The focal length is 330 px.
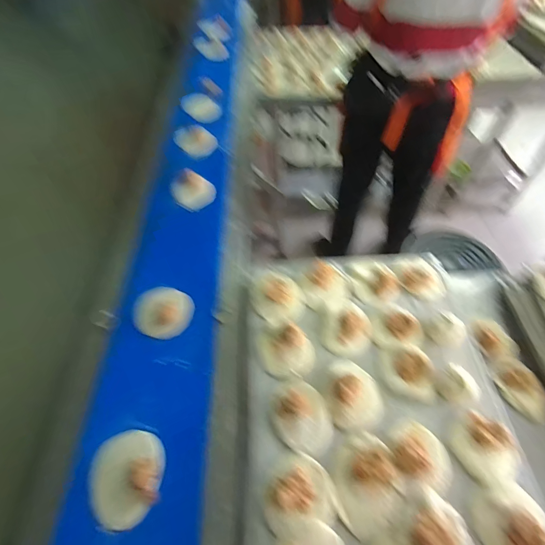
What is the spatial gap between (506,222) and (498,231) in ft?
0.219

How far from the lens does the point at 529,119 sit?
164.6cm

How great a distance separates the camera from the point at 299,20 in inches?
82.02

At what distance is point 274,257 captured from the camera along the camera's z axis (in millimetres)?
1761

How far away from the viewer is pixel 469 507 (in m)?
0.446

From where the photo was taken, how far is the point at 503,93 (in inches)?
52.18

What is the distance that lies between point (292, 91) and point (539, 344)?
1.149 meters

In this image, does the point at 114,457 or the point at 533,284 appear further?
the point at 533,284

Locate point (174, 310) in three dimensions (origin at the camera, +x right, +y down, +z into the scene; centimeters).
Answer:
(-18.8, 7.4, 64.7)

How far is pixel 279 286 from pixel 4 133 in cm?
69.2

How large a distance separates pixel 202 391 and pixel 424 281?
0.473 metres

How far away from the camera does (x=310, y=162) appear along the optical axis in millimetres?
2217

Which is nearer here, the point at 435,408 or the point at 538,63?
the point at 435,408

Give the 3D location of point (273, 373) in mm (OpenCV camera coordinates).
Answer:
(3, 170, 554)

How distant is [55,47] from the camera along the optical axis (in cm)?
107.9

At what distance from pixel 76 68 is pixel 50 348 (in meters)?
0.948

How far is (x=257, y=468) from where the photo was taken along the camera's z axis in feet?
1.564

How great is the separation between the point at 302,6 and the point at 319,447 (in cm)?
244.2

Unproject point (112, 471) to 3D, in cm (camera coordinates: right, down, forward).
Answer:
(-23.3, 29.1, 49.5)

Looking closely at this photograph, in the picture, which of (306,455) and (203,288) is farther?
(203,288)

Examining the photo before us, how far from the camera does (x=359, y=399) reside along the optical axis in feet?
1.692

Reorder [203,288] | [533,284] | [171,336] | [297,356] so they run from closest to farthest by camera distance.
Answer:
[297,356], [171,336], [533,284], [203,288]

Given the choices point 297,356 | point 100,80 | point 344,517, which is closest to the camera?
point 344,517
